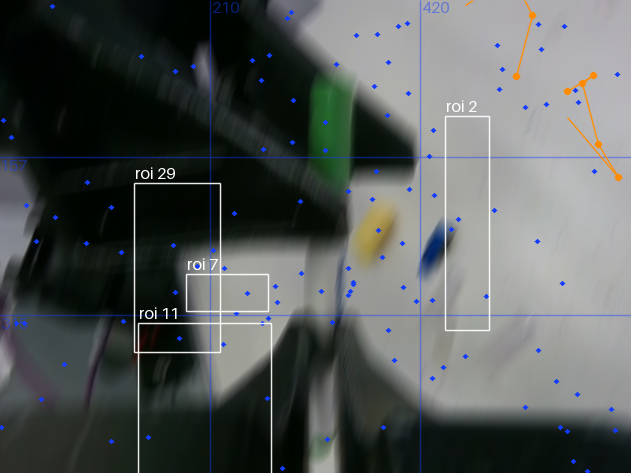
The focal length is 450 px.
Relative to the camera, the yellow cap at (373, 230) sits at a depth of 36.3 cm.
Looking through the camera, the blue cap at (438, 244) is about 33.0 cm away.
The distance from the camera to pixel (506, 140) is 34.8 cm.
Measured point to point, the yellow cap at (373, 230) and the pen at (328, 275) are 23.4 cm apart.
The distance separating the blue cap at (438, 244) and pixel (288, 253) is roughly 15.4 cm.
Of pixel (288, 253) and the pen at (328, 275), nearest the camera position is the pen at (328, 275).
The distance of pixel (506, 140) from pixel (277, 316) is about 24.1 cm.
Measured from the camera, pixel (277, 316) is 40.3 cm away.
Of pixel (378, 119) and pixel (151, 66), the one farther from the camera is pixel (378, 119).
